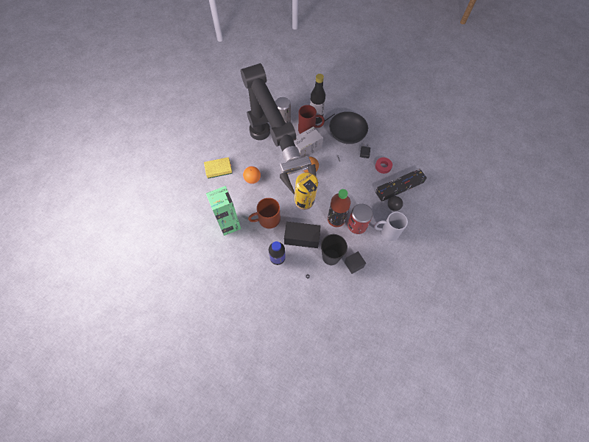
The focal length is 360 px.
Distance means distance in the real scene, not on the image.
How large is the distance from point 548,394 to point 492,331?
225 millimetres

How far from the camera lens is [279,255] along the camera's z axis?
1.20 m

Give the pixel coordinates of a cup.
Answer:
(333, 249)

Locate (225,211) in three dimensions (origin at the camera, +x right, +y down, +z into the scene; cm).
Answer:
(-22.5, -3.2, 117.1)

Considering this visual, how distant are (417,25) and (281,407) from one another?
6.052ft

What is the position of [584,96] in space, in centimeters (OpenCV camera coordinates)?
(131.4, -56.6, 162.6)

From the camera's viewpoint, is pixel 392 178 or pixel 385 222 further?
pixel 392 178

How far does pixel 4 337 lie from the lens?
1.17m

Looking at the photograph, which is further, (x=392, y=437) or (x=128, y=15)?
(x=128, y=15)

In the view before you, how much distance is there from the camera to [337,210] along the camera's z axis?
47.97 inches

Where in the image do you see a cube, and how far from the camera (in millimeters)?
(355, 262), 1229 millimeters

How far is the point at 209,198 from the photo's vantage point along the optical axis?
114.9 cm

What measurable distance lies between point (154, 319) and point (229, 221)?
408 millimetres

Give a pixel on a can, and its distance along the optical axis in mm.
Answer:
(360, 218), 1234 mm

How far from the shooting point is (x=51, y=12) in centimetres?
184.3

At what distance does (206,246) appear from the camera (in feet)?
4.28

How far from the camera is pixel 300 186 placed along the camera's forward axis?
1.09m

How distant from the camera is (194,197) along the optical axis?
4.562ft

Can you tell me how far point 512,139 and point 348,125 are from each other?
69.6 cm
